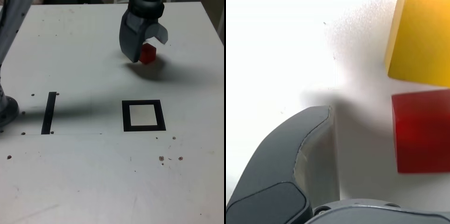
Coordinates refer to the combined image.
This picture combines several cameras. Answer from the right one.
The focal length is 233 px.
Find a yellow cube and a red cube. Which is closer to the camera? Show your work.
Yellow cube: pixel (440, 36), depth ≈ 10.5 cm
Red cube: pixel (431, 131), depth ≈ 12.5 cm
Compare the depths: 10.5 < 12.5
Closer: yellow cube
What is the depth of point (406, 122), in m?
0.125
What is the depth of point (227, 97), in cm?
18.5
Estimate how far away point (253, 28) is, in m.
0.155
